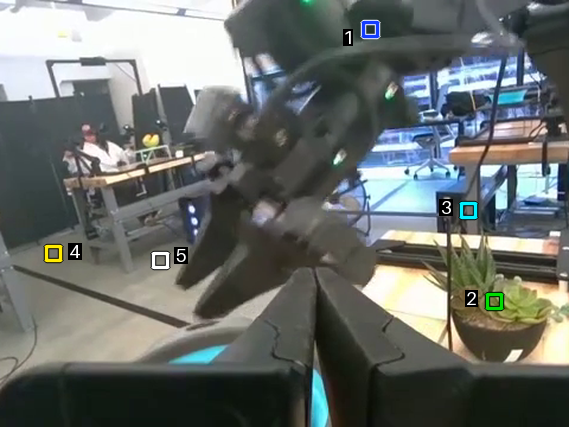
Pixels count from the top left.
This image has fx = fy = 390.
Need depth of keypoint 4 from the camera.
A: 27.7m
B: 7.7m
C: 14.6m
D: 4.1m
D: 4.1m

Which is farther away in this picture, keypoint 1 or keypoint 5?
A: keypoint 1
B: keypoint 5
B: keypoint 5

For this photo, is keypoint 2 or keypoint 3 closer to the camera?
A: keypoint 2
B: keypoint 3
A: keypoint 2

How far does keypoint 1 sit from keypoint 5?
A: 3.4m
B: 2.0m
A: 3.4m

